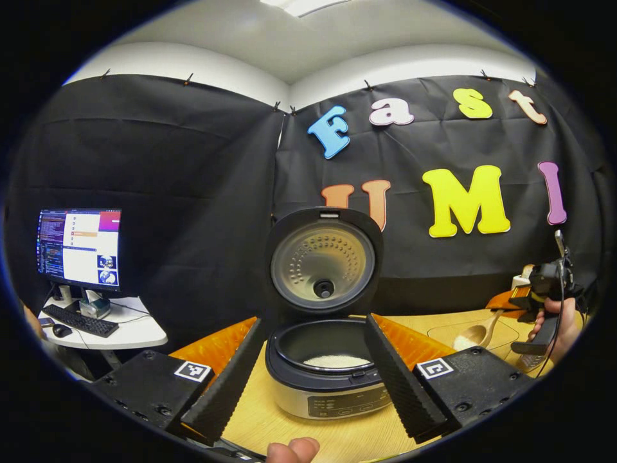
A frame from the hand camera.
* **measured depth of the spot at pixel <421, 119>:** 65.4 centimeters
* **the spot at pixel <382, 189> camera depth:** 77.3 centimeters
* **which nearer the spot at pixel <287, 209> or the spot at pixel <434, 181>:** the spot at pixel <434, 181>
* **estimated 3D distance, the spot at pixel <287, 209> to the spot at pixel <414, 343>:** 92.0 centimeters
